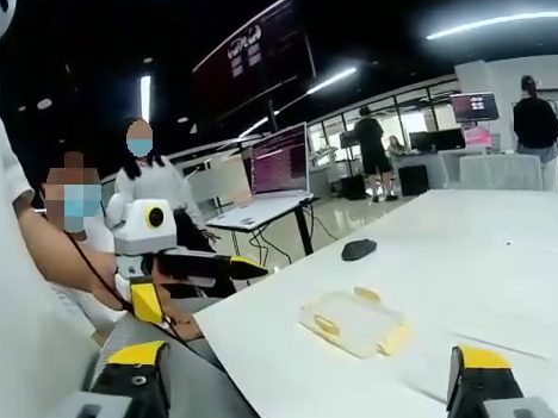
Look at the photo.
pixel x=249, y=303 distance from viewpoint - 537 mm
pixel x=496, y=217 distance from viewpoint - 549 mm
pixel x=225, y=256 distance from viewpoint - 300 mm
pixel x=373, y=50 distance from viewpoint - 3726 mm
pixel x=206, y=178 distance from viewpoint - 5299 mm
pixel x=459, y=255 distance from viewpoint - 444 mm
